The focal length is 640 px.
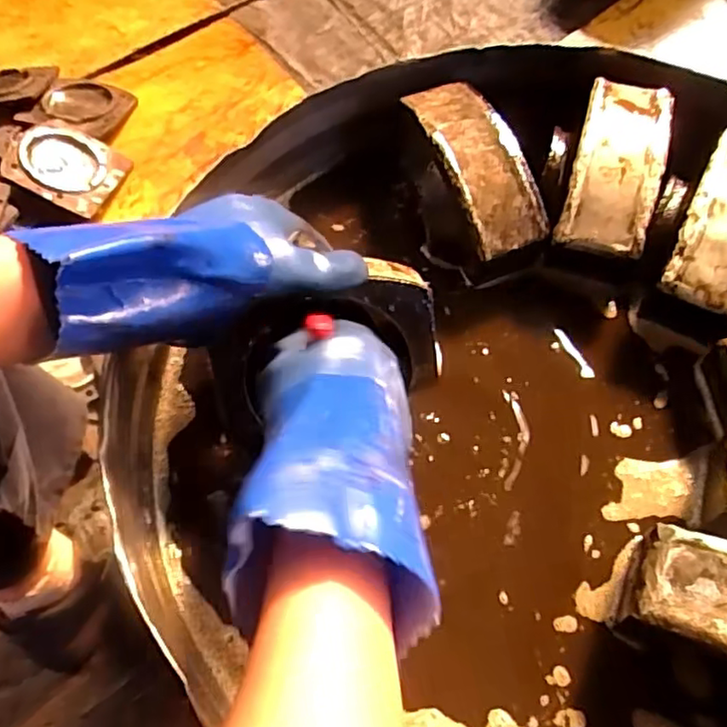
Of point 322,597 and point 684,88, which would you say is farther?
point 684,88

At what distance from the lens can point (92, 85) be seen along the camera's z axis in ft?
3.430

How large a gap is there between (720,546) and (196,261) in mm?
326

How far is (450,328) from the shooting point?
0.484 m

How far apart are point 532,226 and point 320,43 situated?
83.9 centimetres

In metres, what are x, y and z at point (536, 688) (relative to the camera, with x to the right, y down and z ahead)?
(0.103, 0.193, 0.380)

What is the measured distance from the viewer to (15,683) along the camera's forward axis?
65.9cm

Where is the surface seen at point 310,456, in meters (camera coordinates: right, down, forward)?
(-0.022, 0.038, 0.263)

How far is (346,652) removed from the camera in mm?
232

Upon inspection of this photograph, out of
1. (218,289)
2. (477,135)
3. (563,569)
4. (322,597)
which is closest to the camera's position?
(322,597)

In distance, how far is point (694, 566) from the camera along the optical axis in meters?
0.357

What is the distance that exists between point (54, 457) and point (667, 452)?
48.3 cm

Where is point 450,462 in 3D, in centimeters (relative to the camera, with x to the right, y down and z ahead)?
(6.0, 6.8, 44.2)

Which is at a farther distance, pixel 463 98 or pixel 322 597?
pixel 463 98

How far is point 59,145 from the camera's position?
93.0 cm

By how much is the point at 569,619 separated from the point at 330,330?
0.232 metres

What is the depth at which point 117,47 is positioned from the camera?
3.571 ft

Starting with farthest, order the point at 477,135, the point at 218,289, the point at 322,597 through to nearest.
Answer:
the point at 477,135 → the point at 218,289 → the point at 322,597

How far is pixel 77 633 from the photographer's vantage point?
62.6 cm

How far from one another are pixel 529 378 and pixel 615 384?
63 mm

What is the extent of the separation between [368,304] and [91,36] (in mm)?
972

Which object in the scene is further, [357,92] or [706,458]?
[357,92]

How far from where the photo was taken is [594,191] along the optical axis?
46.5 cm
